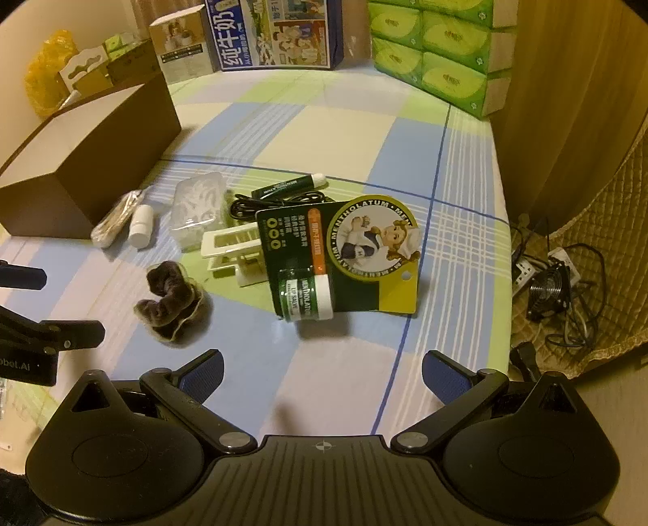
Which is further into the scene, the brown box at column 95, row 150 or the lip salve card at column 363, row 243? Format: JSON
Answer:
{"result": "brown box"}
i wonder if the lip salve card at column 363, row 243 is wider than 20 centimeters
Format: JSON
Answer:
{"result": false}
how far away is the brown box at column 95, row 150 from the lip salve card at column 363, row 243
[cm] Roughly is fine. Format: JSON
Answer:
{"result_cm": 33}
